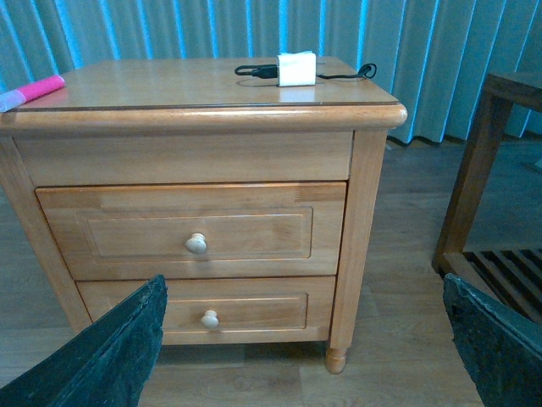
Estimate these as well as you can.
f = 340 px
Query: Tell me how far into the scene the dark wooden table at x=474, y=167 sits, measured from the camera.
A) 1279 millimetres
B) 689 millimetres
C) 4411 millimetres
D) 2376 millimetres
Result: B
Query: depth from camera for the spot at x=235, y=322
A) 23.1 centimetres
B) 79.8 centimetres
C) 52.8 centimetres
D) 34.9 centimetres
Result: C
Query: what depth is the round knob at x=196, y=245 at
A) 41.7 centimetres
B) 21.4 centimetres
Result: A
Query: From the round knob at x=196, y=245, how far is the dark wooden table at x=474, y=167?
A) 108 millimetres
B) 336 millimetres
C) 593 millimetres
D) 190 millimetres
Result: C
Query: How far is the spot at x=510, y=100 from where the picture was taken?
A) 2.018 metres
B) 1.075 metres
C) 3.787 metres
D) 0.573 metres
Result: D
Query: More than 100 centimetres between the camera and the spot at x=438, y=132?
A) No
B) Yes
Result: B
